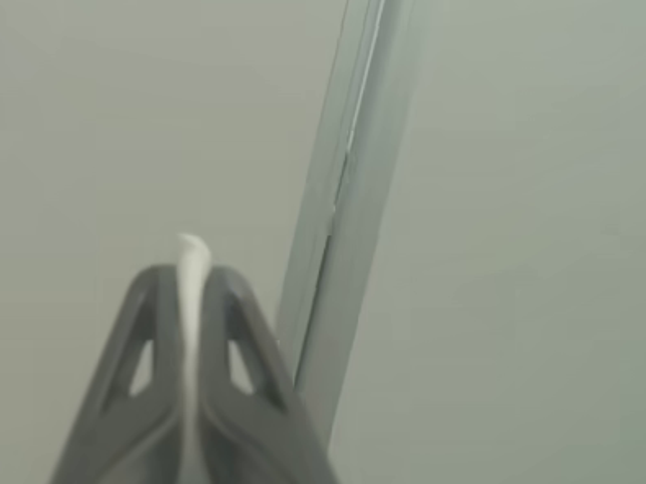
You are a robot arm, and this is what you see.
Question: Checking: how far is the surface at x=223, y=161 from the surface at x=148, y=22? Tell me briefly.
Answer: About 11.7 centimeters apart.

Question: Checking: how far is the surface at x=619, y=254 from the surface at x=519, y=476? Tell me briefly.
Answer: About 22.0 centimeters apart.

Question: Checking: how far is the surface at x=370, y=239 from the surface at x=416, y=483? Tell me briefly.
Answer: About 21.4 centimeters apart.

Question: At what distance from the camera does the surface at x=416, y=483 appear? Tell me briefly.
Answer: 70.4 centimeters.

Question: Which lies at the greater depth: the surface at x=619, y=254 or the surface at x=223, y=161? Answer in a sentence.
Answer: That's the surface at x=619, y=254.

